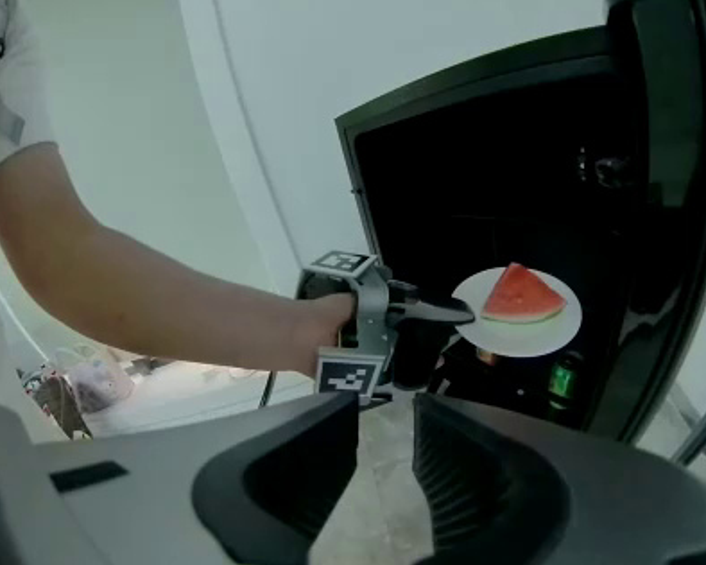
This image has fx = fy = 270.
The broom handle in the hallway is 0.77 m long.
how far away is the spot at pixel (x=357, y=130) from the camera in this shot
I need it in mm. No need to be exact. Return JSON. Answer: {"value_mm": 326}
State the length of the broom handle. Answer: 0.77 m
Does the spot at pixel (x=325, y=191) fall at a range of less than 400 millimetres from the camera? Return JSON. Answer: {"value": false}
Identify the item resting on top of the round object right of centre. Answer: It is a red wedge of watermelon.
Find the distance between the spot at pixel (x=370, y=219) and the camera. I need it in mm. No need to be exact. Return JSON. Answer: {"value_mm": 396}
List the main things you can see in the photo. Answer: Watermelon slice, white plate, arm, grippers, dark cabinet, green can
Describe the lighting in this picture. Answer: The room is softly lit with a slightly greenish tint, while the inside of the dark compartment is nearly black.
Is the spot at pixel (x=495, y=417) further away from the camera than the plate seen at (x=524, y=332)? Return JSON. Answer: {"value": false}
